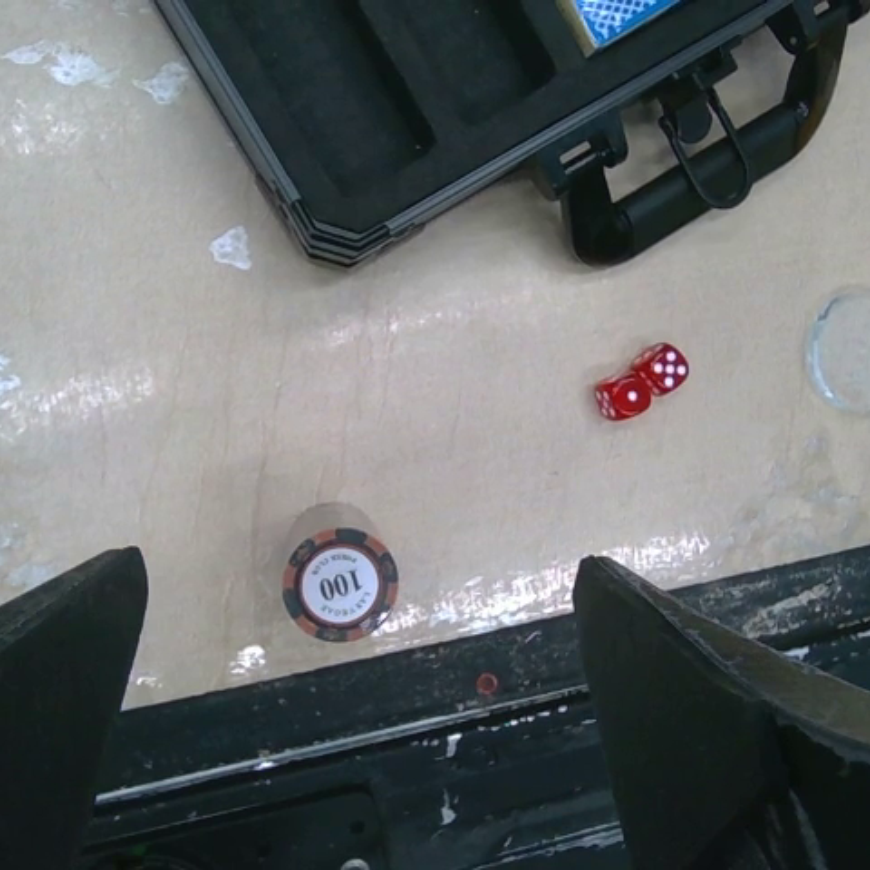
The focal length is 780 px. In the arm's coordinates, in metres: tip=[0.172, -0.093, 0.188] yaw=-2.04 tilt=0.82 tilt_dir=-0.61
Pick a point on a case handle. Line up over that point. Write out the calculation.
Case handle: pixel (615, 231)
Going straight down, the gripper lands at: (311, 484)
Gap right in the picture ~ 0.122 m
Gap up in the picture ~ 0.105 m
Picture right, in the arm's axes = (cos(yaw), sin(yaw)) = (cos(-2.04), sin(-2.04)) = (-0.452, -0.892)
Picture up, in the arm's axes = (-sin(yaw), cos(yaw)) = (0.892, -0.452)
Move = gap right * picture right + gap up * picture up = 0.122 * (-0.452, -0.892) + 0.105 * (0.892, -0.452) = (0.039, -0.156) m
New position = tip + move = (0.172, -0.093) + (0.039, -0.156) = (0.211, -0.249) m
Distance to move = sqrt(0.039**2 + (-0.156)**2) = 0.161 m
Already lined up (within 0.02 m)? 0.161 >= 0.02, so no
